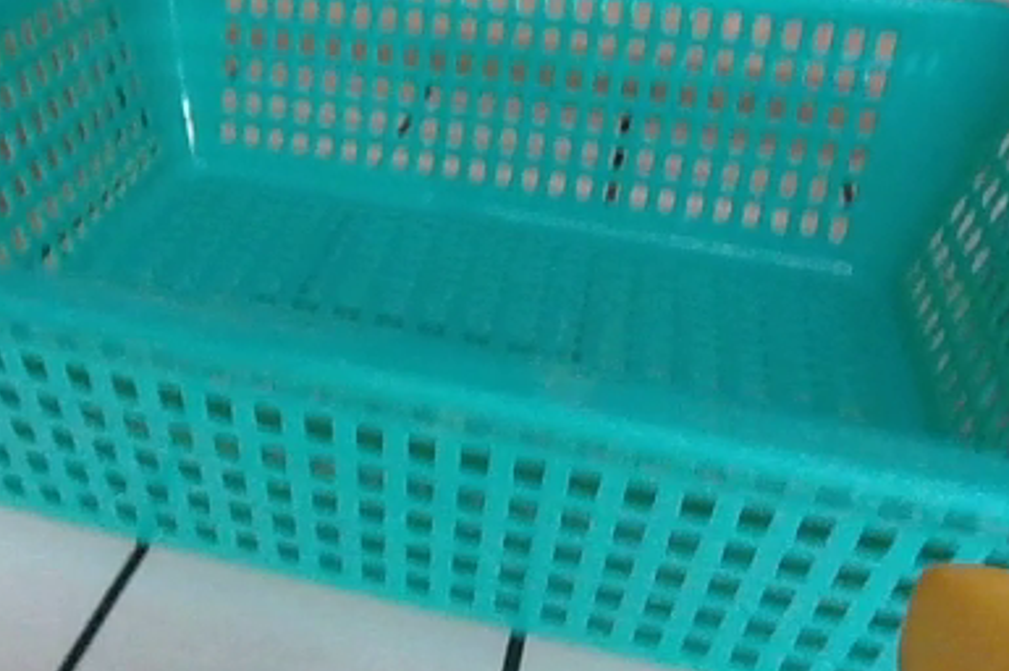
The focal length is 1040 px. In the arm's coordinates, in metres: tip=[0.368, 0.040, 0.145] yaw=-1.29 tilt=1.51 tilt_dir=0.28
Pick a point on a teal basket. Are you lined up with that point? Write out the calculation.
Teal basket: at (404, 363)
Going straight down, the gripper lands: below the picture
Error right in the picture ≈ 0.006 m
Error up in the picture ≈ 0.077 m
Picture right, in the arm's axes = (cos(yaw), sin(yaw)) = (cos(-1.29), sin(-1.29)) = (0.277, -0.961)
Picture up, in the arm's axes = (-sin(yaw), cos(yaw)) = (0.961, 0.277)
Move = error right × picture right + error up × picture up = 0.006 × (0.277, -0.961) + 0.077 × (0.961, 0.277) = (0.076, 0.016) m
Target = tip + move = (0.368, 0.040) + (0.076, 0.016) = (0.444, 0.056) m
Length of the move = √(0.076² + 0.016²) = 0.078 m
Lined up (within 0.02 m)? 0.078 ≥ 0.02, so no
